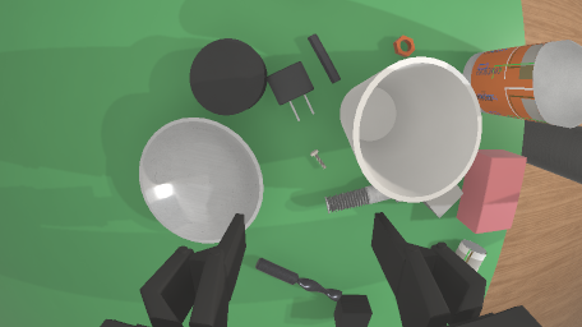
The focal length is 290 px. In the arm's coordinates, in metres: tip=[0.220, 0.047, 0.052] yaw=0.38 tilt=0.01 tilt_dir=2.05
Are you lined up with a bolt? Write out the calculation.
Bolt: pixel (355, 198)
Going straight down, the gripper lands at: (304, 183)
Gap right in the image ≈ 0.043 m
Gap up in the image ≈ -0.009 m
Image right, in the arm's axes = (cos(yaw), sin(yaw)) = (cos(0.38), sin(0.38)) = (0.929, 0.371)
Image up, in the arm's axes = (-sin(yaw), cos(yaw)) = (-0.371, 0.929)
Move = gap right · image right + gap up · image up = 0.043 · (0.929, 0.371) + (-0.009) · (-0.371, 0.929) = (0.043, 0.008) m
New position = tip + move = (0.220, 0.047) + (0.043, 0.008) = (0.263, 0.055) m
Length of the move = √(0.043² + 0.008²) = 0.044 m
Lined up (within 0.02 m)? 0.044 ≥ 0.02, so no
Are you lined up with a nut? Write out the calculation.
Nut: pixel (409, 46)
Going straight down, the gripper lands at: (304, 183)
Gap right in the image ≈ 0.091 m
Gap up in the image ≈ 0.120 m
Image right, in the arm's axes = (cos(yaw), sin(yaw)) = (cos(0.38), sin(0.38)) = (0.929, 0.371)
Image up, in the arm's axes = (-sin(yaw), cos(yaw)) = (-0.371, 0.929)
Move = gap right · image right + gap up · image up = 0.091 · (0.929, 0.371) + 0.120 · (-0.371, 0.929) = (0.040, 0.145) m
New position = tip + move = (0.220, 0.047) + (0.040, 0.145) = (0.260, 0.192) m
Length of the move = √(0.040² + 0.145²) = 0.150 m
Lined up (within 0.02 m)? 0.150 ≥ 0.02, so no
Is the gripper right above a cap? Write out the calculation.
Cap: pixel (227, 77)
Going straight down, the gripper lands at: (304, 183)
Gap right in the image ≈ -0.059 m
Gap up in the image ≈ 0.090 m
Image right, in the arm's axes = (cos(yaw), sin(yaw)) = (cos(0.38), sin(0.38)) = (0.929, 0.371)
Image up, in the arm's axes = (-sin(yaw), cos(yaw)) = (-0.371, 0.929)
Move = gap right · image right + gap up · image up = -0.059 · (0.929, 0.371) + 0.090 · (-0.371, 0.929) = (-0.088, 0.062) m
New position = tip + move = (0.220, 0.047) + (-0.088, 0.062) = (0.132, 0.109) m
Length of the move = √((-0.088)² + 0.062²) = 0.108 m
Lined up (within 0.02 m)? 0.108 ≥ 0.02, so no
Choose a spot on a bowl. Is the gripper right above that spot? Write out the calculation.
Bowl: pixel (199, 179)
Going straight down, the gripper lands at: (304, 183)
Gap right in the image ≈ -0.094 m
Gap up in the image ≈ 0.003 m
Image right, in the arm's axes = (cos(yaw), sin(yaw)) = (cos(0.38), sin(0.38)) = (0.929, 0.371)
Image up, in the arm's axes = (-sin(yaw), cos(yaw)) = (-0.371, 0.929)
Move = gap right · image right + gap up · image up = -0.094 · (0.929, 0.371) + 0.003 · (-0.371, 0.929) = (-0.088, -0.032) m
New position = tip + move = (0.220, 0.047) + (-0.088, -0.032) = (0.132, 0.015) m
Length of the move = √((-0.088)² + (-0.032)²) = 0.094 m
Lined up (within 0.02 m)? 0.094 ≥ 0.02, so no
